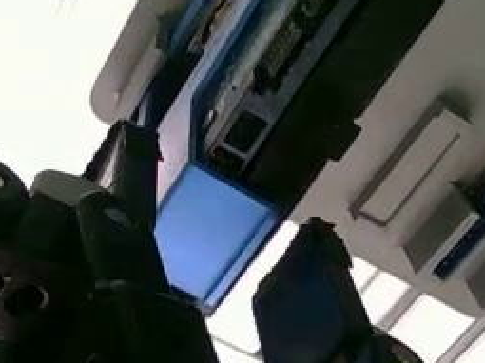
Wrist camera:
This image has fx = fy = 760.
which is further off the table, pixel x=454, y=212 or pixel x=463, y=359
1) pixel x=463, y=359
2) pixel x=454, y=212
2) pixel x=454, y=212
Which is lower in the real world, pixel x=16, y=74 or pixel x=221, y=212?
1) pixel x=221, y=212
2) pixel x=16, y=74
2) pixel x=16, y=74
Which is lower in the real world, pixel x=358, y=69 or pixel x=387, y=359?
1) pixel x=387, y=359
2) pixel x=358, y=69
2) pixel x=358, y=69
